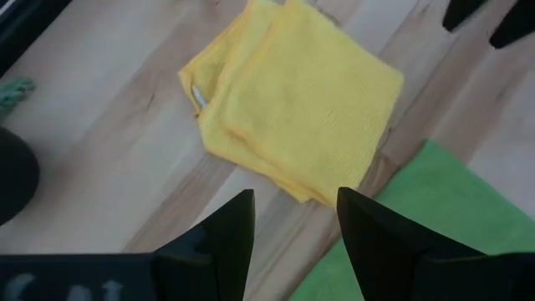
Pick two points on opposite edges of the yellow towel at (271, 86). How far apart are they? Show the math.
Physical span ≈ 18.5 cm
Endpoints: (212, 42), (370, 162)
Span in pixels = √((370 − 212)² + (162 − 42)²) = 198 px
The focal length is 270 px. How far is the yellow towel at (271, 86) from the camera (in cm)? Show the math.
Distance = focal length × physical span ÷ span in pixels = 270 × 18.5 ÷ 198 = 25.2 cm
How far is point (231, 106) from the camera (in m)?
0.253
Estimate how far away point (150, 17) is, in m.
0.262
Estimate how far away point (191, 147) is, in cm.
25.0
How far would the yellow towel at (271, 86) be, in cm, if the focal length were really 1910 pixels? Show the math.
Distance = focal length × physical span ÷ span in pixels = 1910 × 18.5 ÷ 198 = 178.5 cm
